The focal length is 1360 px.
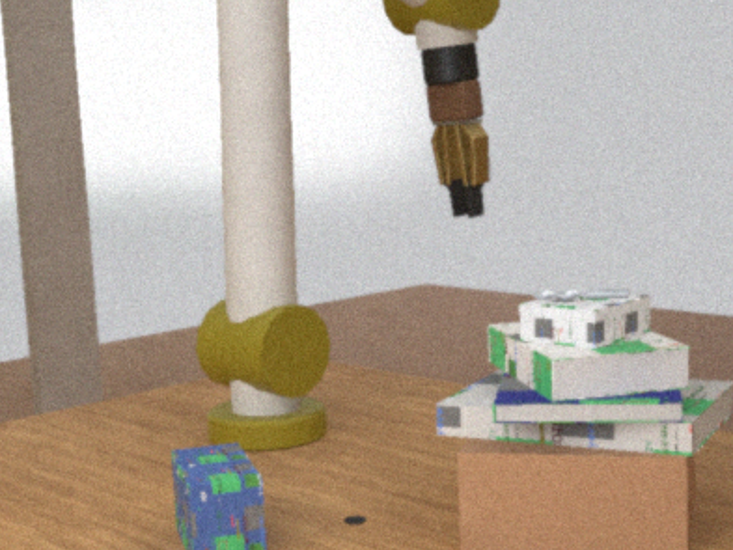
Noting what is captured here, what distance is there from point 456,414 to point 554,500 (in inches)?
4.79

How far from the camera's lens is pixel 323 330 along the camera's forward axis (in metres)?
1.572

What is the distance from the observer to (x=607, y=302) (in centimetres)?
118.6

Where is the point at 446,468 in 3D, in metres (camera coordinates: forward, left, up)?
(1.430, -0.085, -0.205)

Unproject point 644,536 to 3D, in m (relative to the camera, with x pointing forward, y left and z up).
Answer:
(1.118, -0.230, -0.216)

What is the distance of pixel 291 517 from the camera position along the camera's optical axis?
4.239ft

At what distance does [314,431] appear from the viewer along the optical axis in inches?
61.25

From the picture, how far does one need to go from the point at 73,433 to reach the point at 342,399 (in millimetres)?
345

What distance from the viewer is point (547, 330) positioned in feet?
3.894

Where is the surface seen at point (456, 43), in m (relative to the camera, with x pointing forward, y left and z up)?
(1.752, -0.115, 0.298)

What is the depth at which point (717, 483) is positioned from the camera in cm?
133.2

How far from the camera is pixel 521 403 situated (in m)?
1.125

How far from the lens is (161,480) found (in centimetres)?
143.9

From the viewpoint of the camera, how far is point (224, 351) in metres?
1.551

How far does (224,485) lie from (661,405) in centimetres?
37.2

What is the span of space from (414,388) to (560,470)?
69.3cm

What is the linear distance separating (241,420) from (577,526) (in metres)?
0.518
